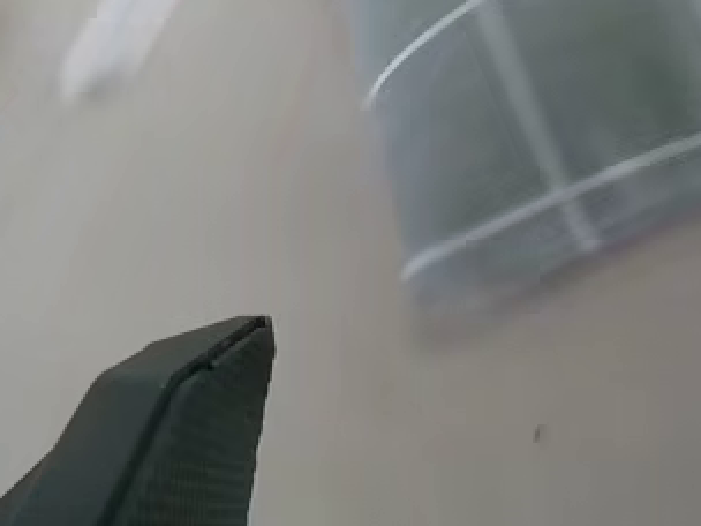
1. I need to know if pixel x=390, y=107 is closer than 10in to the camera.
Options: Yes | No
Yes
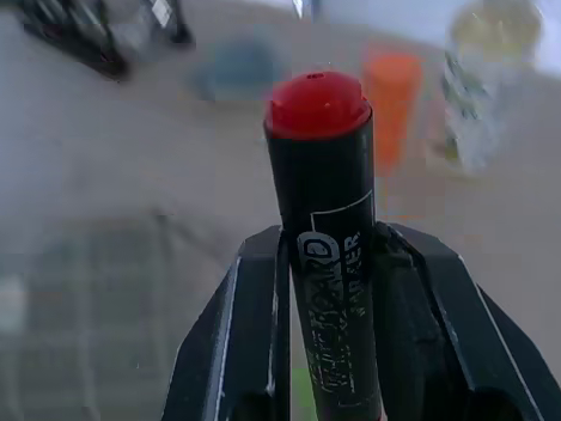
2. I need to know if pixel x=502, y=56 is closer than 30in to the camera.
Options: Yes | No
Yes
